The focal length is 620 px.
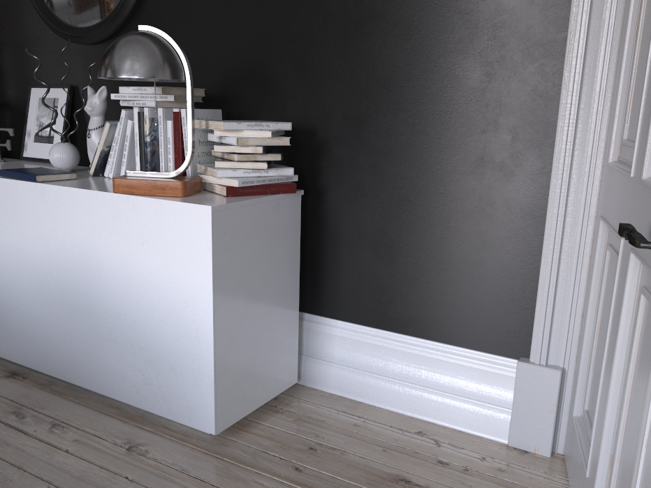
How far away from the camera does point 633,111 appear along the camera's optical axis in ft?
5.74

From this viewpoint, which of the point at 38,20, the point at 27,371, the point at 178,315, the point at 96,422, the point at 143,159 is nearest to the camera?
the point at 178,315

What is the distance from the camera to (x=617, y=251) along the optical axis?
177cm

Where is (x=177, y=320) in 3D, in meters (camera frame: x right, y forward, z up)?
(-0.53, 2.22, -0.27)

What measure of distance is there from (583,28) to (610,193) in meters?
0.54

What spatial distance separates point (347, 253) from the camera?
8.45 feet

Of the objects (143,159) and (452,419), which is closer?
(452,419)

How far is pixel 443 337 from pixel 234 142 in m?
1.09

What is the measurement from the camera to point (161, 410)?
2.35 metres

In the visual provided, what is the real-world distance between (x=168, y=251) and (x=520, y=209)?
49.1 inches

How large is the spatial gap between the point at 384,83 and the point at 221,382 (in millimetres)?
1269

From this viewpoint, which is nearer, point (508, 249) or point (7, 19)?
point (508, 249)

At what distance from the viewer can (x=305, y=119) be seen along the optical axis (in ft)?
8.42

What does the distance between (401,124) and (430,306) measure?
712mm

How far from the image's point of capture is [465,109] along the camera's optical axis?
2.22 m

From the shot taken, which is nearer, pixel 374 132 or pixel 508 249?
pixel 508 249

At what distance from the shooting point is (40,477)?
202 cm

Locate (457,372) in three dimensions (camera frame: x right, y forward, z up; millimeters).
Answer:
(513, 2387, -498)

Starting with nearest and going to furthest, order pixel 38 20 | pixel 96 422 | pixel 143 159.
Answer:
pixel 96 422 < pixel 143 159 < pixel 38 20

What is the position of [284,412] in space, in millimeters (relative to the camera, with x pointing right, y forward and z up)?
(-167, 2506, -687)

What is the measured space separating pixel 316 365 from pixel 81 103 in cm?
184

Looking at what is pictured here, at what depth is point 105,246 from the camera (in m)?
2.35

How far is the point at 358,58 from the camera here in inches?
94.5
